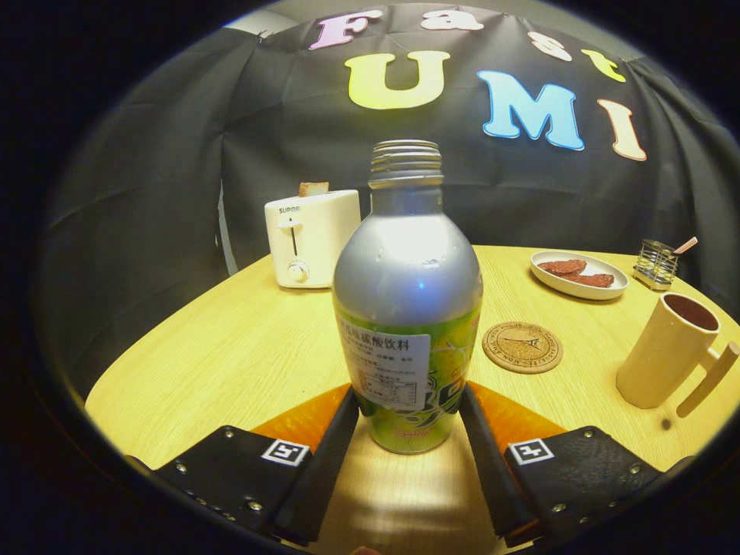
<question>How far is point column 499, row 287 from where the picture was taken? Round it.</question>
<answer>~36 cm.</answer>
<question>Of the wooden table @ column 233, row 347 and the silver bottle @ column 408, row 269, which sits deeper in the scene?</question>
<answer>The wooden table.</answer>
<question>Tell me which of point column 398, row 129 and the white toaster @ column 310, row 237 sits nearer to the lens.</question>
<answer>The white toaster @ column 310, row 237.</answer>
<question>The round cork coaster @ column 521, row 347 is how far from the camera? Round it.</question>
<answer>~22 cm.</answer>
